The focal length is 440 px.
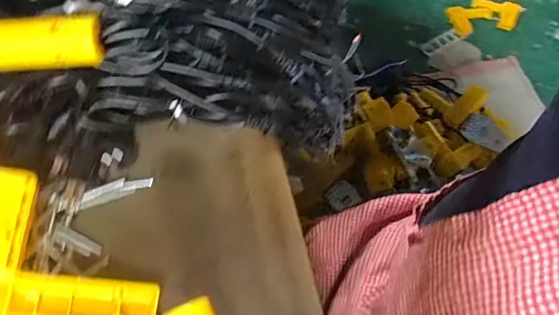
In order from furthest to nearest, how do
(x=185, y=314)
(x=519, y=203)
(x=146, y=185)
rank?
(x=146, y=185) > (x=185, y=314) > (x=519, y=203)

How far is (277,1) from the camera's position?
1.468ft

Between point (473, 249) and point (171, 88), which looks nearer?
point (473, 249)

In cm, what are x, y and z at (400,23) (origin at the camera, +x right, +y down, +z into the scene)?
(40.3, -44.7, 151.1)

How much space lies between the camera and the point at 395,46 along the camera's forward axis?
148.7cm

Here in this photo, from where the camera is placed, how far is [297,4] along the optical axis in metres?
0.467

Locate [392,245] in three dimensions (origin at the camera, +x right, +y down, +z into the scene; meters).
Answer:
(0.112, 0.088, 0.446)

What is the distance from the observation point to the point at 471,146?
111.3 cm

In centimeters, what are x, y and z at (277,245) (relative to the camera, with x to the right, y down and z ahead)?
(-0.2, 7.0, 35.0)

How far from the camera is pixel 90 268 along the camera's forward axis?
1.076 ft

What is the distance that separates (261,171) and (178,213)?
7.8cm

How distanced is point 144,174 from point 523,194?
277mm

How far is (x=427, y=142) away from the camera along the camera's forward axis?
3.645 ft

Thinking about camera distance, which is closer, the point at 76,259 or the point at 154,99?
the point at 76,259

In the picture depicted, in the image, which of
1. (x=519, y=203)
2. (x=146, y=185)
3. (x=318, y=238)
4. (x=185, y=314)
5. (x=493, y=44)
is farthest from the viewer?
(x=493, y=44)

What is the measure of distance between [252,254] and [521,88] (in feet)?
4.531

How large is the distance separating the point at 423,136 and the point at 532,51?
2.205 ft

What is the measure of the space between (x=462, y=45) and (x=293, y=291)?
142.4cm

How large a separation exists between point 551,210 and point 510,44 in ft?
4.949

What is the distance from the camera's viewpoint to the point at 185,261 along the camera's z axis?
0.339 m

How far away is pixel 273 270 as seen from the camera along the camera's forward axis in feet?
1.121

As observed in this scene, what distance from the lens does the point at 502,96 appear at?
143.1 cm

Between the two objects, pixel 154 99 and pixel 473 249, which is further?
pixel 154 99
